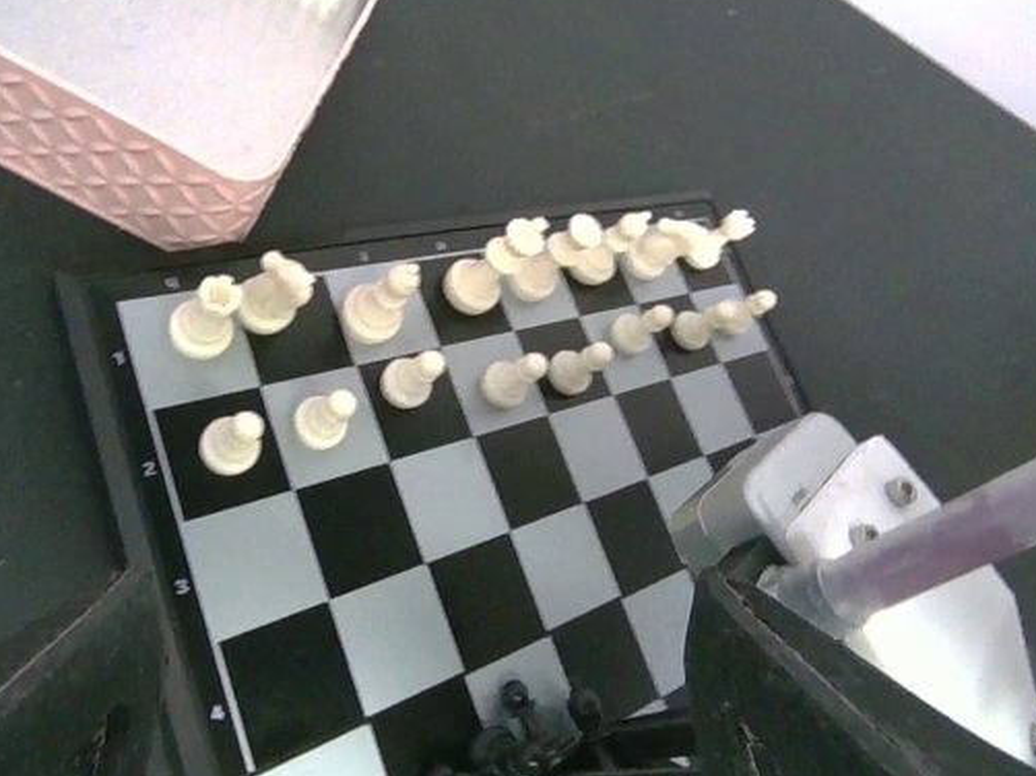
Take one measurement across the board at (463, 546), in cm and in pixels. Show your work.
Actual size ≈ 15.5 cm
Endpoints: (413, 234), (491, 721)
Size in pixels = sqrt((491 - 413)^2 + (721 - 234)^2) = 493 px
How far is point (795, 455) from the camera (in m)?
0.151
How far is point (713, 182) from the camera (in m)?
0.400
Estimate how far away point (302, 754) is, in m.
0.201
